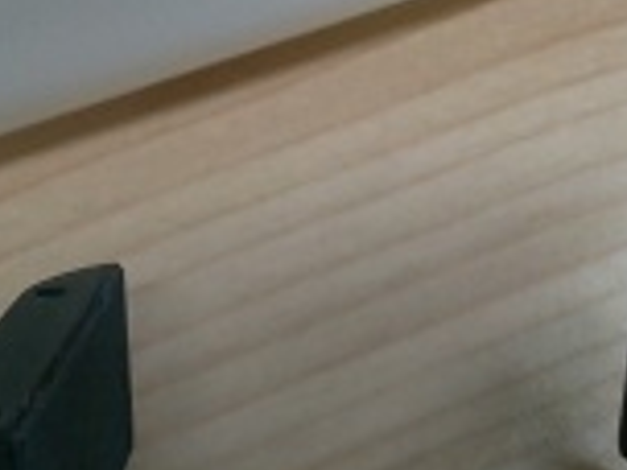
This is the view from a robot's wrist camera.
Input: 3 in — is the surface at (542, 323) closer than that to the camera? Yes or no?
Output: no
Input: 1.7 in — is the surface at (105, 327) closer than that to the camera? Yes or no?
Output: no
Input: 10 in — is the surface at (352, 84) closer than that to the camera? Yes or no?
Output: yes
